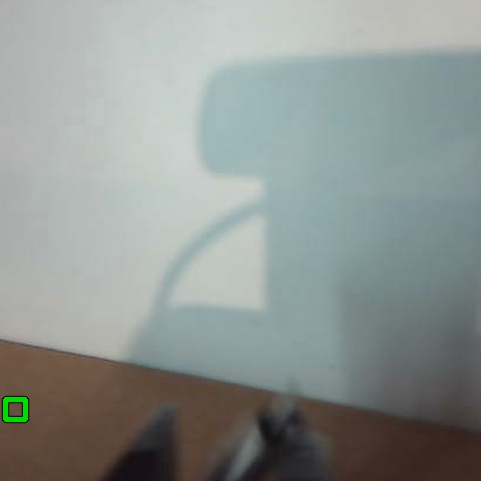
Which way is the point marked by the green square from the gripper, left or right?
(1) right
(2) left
2
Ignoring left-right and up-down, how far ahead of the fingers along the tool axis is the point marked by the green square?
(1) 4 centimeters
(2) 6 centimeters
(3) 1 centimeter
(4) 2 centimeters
1
